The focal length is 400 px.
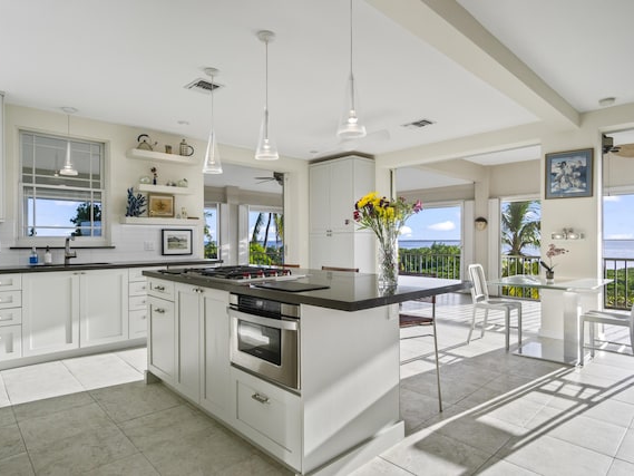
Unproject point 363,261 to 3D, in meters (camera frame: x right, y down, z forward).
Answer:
(0.76, 0.38, 6.44)

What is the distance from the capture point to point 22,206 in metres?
4.27

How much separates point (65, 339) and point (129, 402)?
1534mm

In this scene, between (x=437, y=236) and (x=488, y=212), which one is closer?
(x=488, y=212)

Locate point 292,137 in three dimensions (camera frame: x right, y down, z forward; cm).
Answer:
(-33, -137, 545)

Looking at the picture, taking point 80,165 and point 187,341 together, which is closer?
point 187,341

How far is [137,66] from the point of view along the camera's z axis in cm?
325

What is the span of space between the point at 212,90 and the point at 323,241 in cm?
341

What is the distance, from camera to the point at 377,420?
85.0 inches

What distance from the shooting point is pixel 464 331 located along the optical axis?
193 inches

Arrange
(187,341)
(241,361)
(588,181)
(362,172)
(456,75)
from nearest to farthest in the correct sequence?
(241,361), (187,341), (456,75), (588,181), (362,172)

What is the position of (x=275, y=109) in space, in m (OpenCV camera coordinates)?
(-0.44, -1.39, 4.32)

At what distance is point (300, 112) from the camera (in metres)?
4.37

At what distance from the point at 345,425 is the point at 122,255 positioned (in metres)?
3.83

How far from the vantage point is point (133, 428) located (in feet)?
8.12

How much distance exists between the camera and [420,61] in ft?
10.4

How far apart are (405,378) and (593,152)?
327 cm

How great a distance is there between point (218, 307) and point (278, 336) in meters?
0.58

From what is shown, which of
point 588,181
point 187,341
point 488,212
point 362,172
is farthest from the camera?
point 488,212

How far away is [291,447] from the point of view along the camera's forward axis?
1.87 m

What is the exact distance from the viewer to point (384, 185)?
6.59 meters

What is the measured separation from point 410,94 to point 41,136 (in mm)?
3986

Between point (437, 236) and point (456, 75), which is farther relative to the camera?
point (437, 236)
